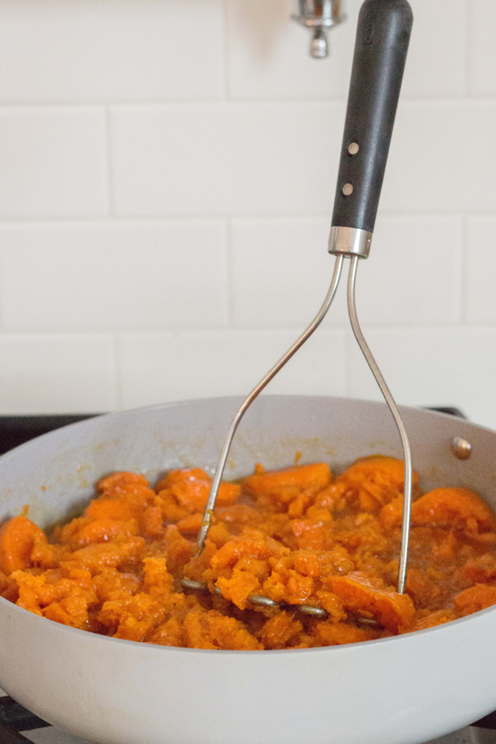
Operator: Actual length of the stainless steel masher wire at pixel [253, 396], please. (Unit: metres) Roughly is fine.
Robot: About 0.15 m, I think.
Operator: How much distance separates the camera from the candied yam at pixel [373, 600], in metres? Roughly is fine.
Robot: 0.44 m, roughly.
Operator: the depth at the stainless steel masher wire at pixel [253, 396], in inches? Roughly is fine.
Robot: The stainless steel masher wire at pixel [253, 396] sits about 20 in away.
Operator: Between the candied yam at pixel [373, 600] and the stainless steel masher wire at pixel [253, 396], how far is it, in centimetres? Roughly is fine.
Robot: I'd say 12 cm.
